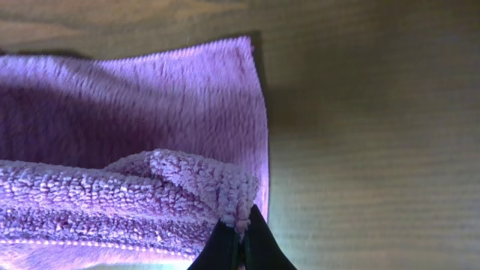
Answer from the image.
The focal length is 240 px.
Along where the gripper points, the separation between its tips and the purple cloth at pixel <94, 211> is 2 centimetres.
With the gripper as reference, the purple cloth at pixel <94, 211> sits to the left.
